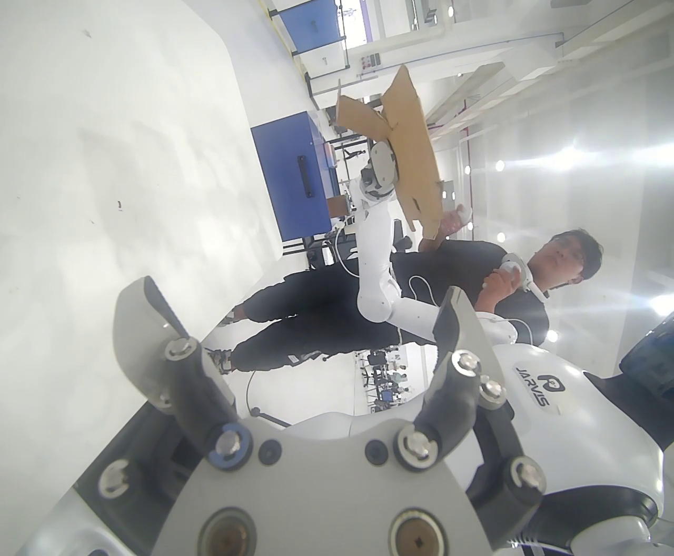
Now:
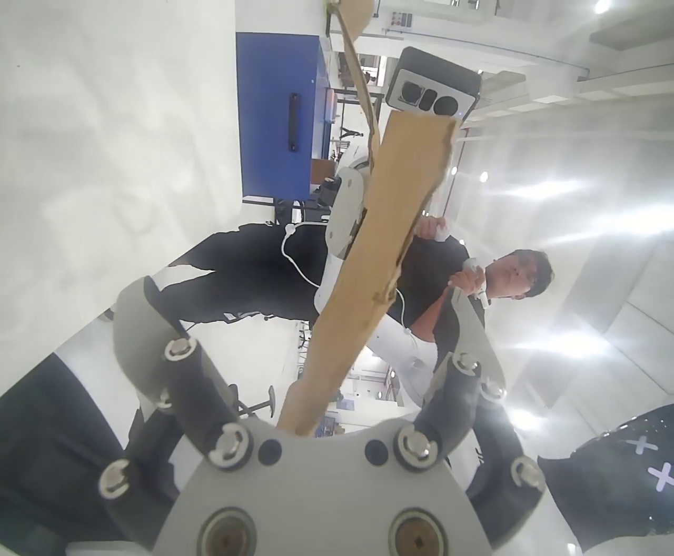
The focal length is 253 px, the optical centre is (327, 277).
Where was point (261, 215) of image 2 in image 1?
[297, 263]
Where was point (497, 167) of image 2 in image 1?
[510, 152]
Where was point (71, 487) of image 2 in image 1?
hidden
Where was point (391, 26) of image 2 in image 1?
[363, 70]
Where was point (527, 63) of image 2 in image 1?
[501, 52]
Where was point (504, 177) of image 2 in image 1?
[521, 158]
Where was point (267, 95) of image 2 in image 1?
[281, 163]
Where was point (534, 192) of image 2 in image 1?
[557, 162]
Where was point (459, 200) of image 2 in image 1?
[483, 195]
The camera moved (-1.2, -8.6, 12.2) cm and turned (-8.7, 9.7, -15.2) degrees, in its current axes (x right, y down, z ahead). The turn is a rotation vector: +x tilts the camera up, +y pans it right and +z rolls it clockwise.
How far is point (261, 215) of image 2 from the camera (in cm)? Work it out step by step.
Match in image 1: (297, 263)
Lens distortion: small
Without the rotation = (297, 263) rotated by (8.7, -9.7, 15.2) degrees = (262, 209)
Parallax in y = 209 - 215 = -6 px, too small to triangulate
Depth by eye ≈ 300.0 cm
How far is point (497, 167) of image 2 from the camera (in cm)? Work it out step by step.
Match in image 1: (510, 152)
Lens distortion: too large to triangulate
Depth by eye ≈ 556.9 cm
